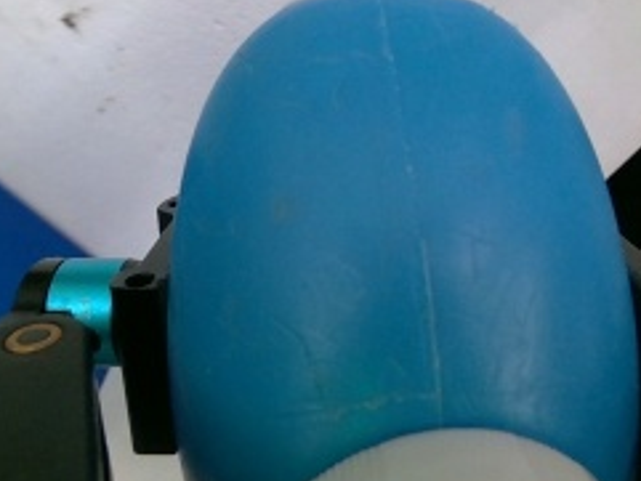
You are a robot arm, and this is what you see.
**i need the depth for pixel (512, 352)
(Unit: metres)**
0.067 m.

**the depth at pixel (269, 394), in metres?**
0.067 m.

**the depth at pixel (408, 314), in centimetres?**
6.7 cm.

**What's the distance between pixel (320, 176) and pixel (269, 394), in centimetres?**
2.7 cm.

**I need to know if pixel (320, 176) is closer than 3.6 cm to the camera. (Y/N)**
N.

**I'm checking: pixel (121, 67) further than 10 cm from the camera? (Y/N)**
Y.

